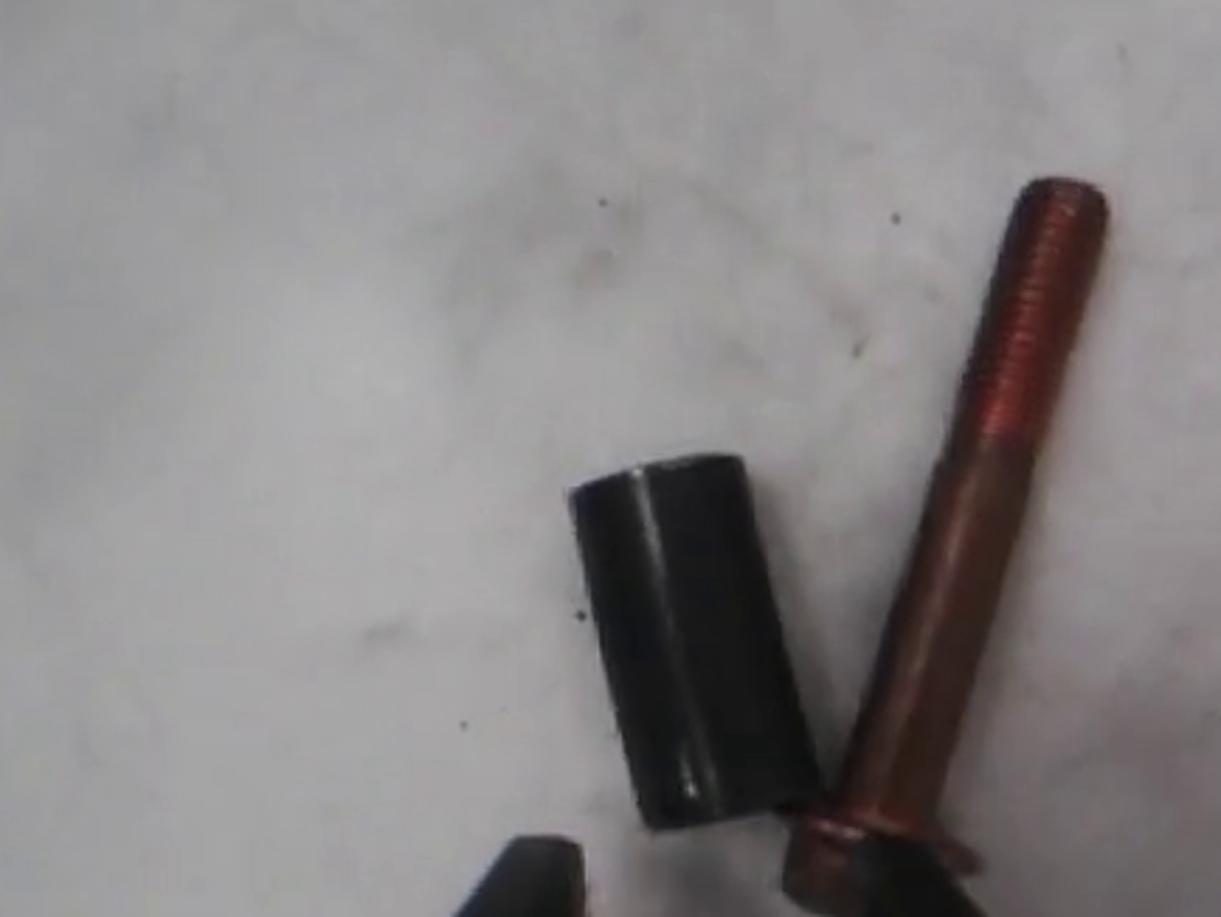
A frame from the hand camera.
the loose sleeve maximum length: 3.3 centimeters.
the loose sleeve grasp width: 1.7 centimeters.
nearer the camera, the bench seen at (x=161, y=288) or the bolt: The bolt.
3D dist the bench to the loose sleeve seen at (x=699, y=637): 7.4 centimeters.
